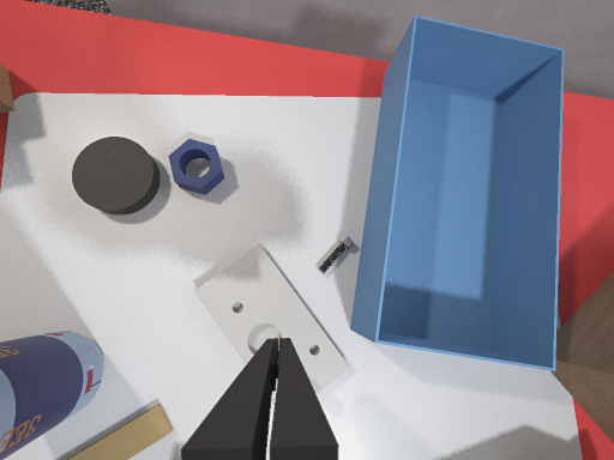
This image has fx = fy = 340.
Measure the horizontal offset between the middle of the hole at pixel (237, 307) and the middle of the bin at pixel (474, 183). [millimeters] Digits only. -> 164
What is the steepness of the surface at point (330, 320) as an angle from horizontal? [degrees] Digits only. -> 0
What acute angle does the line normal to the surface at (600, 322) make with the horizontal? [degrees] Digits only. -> 0
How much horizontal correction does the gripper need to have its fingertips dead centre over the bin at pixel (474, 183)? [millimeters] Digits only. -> 150
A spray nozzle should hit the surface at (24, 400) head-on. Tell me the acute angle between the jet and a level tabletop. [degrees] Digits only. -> 0
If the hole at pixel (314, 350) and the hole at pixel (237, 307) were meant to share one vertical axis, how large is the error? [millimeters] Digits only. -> 58
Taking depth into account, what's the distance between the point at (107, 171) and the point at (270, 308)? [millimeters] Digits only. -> 142
